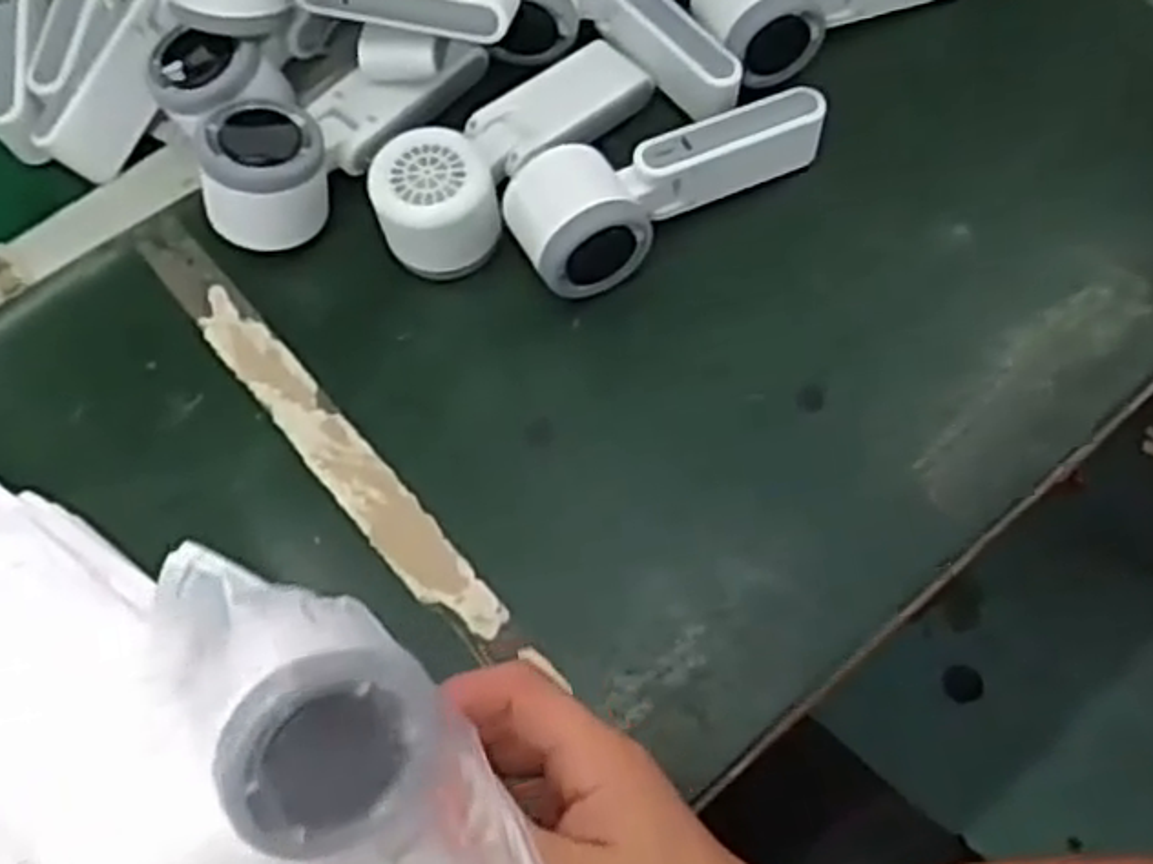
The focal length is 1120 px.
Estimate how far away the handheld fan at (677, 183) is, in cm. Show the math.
Edges: (532, 267), (816, 88)
True size ≈ 16.9 cm
Size in pixels = √((816 − 532)² + (267 − 88)²) = 336 px
Depth = focal length × true size / size in pixels = 1120 × 16.9 / 336 = 56.3 cm
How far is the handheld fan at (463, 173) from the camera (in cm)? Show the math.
Edges: (392, 255), (608, 44)
True size ≈ 15.4 cm
Size in pixels = √((608 − 392)² + (255 − 44)²) = 302 px
Depth = focal length × true size / size in pixels = 1120 × 15.4 / 302 = 57.1 cm
